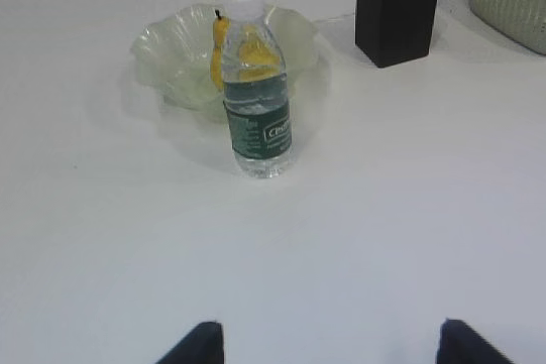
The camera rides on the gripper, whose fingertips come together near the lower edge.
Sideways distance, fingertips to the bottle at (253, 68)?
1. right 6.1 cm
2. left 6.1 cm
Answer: 2
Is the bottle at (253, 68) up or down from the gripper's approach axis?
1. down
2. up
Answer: 2
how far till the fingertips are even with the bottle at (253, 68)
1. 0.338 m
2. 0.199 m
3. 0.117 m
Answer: 1
